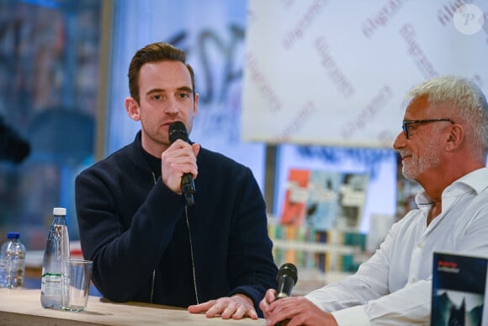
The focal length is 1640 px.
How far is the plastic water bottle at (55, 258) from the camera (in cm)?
479.8
